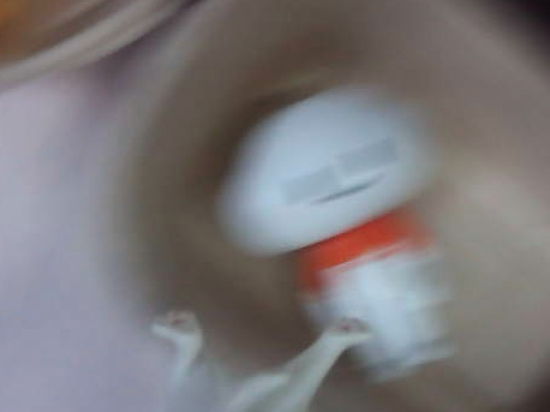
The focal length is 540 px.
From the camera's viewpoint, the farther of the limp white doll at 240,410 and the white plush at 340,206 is the white plush.
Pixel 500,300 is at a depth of 18.5cm.
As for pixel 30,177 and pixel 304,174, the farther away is pixel 30,177.
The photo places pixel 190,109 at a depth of 14.9cm.
